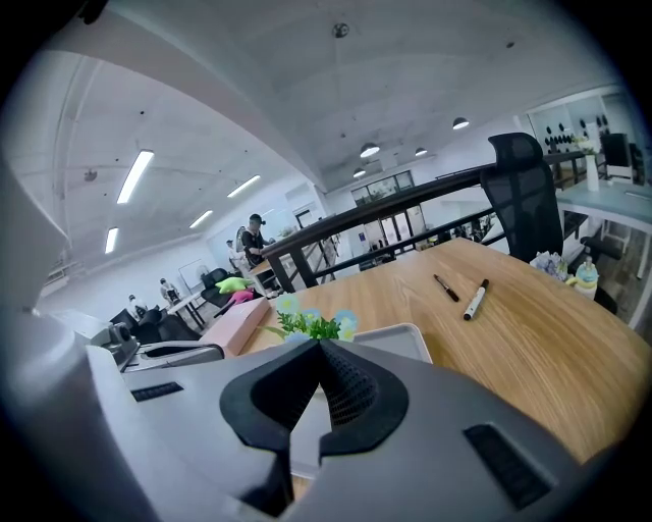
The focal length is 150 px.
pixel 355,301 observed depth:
0.5 m
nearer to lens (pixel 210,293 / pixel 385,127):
pixel 210,293
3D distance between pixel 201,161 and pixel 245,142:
1.2 m
